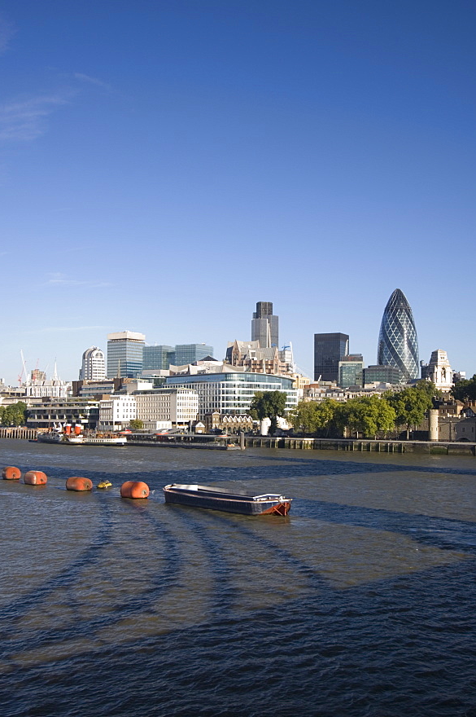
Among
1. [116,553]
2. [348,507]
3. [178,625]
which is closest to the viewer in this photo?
[178,625]

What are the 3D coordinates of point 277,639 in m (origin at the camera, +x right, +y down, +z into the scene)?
(1.48, 10.44, 25.04)

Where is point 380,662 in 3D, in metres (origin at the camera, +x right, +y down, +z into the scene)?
(4.91, 10.48, 23.24)

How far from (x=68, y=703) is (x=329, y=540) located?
25433 mm

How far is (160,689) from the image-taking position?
68.6ft

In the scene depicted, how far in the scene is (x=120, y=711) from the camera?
19627 mm

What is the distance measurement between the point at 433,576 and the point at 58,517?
2987 centimetres

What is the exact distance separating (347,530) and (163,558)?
14.6m

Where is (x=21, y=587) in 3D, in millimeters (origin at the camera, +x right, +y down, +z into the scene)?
(-10029, 10617, 31295)

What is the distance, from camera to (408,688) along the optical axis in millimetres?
21349

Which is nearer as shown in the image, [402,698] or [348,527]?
[402,698]

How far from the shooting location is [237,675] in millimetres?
21979

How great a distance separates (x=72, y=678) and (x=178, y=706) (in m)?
3.91

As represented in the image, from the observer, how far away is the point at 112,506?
5876 centimetres

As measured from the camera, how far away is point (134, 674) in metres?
22.0

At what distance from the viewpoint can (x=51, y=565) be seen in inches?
1402

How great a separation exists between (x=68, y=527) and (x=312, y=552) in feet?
59.4

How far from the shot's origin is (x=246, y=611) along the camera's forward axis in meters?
28.0

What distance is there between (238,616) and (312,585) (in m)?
5.96

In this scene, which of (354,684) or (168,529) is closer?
(354,684)

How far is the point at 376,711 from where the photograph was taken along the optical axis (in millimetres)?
19800

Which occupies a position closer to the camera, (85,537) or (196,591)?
(196,591)

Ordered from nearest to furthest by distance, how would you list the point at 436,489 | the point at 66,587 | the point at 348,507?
the point at 66,587 < the point at 348,507 < the point at 436,489
